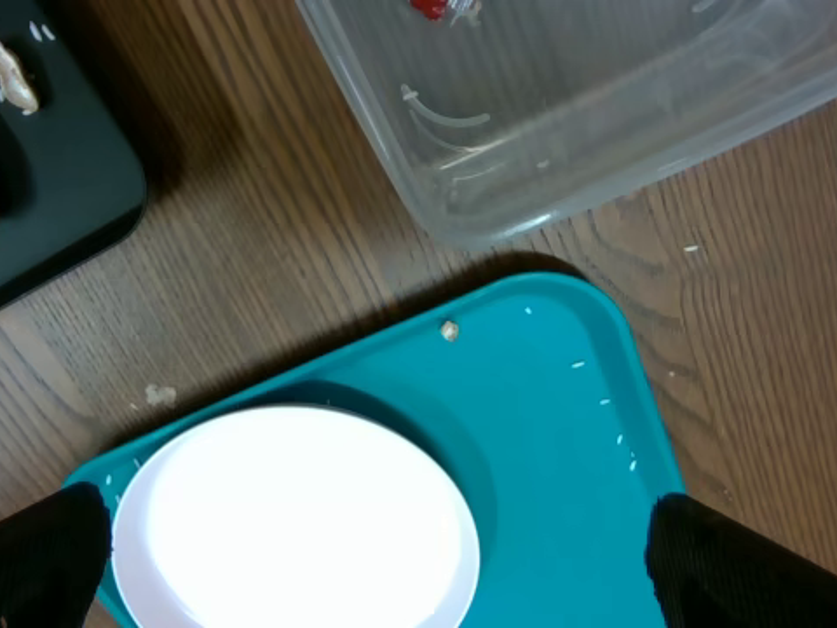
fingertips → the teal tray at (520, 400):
7.9 inches
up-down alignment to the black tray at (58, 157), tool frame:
up by 1.1 inches
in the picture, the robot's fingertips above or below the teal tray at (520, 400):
below
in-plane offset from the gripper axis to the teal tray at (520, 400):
right by 2.7 inches and down by 3.6 inches
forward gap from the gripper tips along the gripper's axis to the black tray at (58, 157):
6.8 inches
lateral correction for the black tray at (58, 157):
left
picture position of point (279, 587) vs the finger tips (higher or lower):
lower
